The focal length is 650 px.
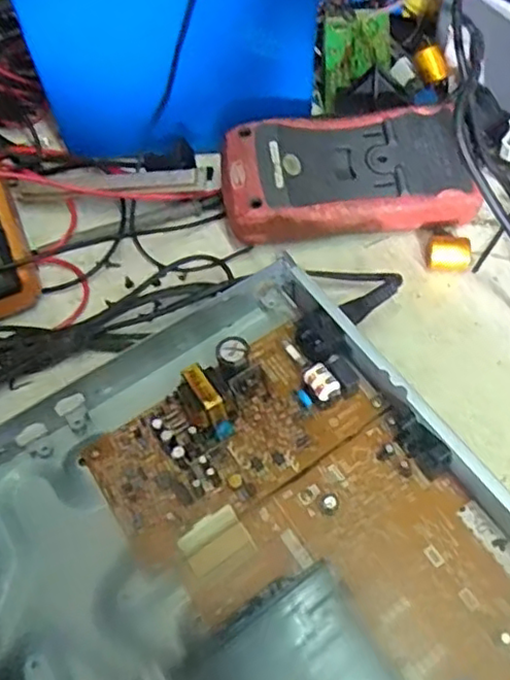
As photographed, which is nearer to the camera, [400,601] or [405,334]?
[400,601]

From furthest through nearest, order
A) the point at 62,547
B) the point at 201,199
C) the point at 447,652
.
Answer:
the point at 201,199
the point at 62,547
the point at 447,652

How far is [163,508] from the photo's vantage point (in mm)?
333

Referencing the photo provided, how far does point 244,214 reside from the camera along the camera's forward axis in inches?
15.75

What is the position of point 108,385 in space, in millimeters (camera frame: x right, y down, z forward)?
(-81, 25, 370)

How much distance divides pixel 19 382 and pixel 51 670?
15.6 centimetres

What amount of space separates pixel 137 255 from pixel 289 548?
0.21 metres

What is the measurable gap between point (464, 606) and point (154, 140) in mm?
352

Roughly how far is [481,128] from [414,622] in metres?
0.33

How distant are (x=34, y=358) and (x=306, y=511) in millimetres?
180

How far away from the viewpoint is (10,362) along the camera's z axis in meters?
0.39

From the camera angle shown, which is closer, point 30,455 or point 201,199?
point 30,455

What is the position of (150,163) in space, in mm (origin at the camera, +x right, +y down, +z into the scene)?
(-73, -125, 452)

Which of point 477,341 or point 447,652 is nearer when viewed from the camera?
point 447,652

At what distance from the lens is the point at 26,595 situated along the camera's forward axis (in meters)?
0.33

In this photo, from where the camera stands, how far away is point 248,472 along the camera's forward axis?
1.113 ft

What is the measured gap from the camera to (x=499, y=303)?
40.3cm

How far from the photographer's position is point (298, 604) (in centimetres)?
28.6

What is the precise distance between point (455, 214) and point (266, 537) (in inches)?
9.44

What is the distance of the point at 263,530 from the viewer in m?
0.33

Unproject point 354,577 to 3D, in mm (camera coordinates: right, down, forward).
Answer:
(48, 111, 313)

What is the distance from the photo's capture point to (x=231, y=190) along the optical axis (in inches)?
16.14

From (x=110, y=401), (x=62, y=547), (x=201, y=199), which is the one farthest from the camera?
(x=201, y=199)
